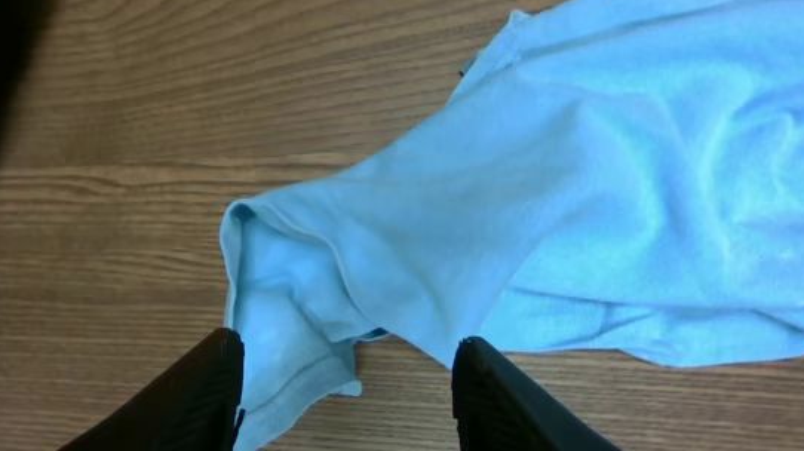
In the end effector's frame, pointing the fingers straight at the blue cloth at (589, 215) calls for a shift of 0.103m to the right and 0.031m down.
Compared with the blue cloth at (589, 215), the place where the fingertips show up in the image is lower.
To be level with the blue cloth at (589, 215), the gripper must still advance 0.109m.
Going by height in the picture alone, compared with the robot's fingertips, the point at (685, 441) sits lower.
